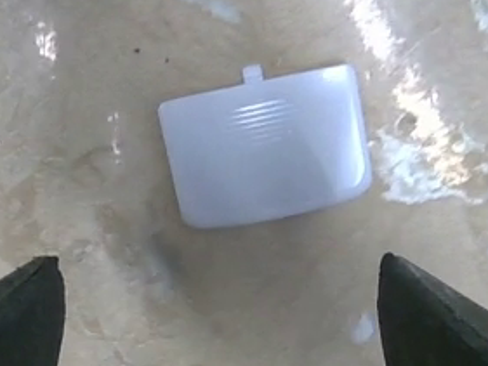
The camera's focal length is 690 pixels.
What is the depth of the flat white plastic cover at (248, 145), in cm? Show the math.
Actual size: about 5.0 cm
Edges: (166, 159), (363, 126)
Size in the image = sqrt((363 - 166)^2 + (159 - 126)^2) = 200 px
Distance from the camera = focal length * actual size / size in the image = 690 * 5.0 / 200 = 17.2 cm
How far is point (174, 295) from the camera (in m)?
0.187
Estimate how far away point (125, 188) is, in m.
0.176
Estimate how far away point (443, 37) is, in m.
0.166
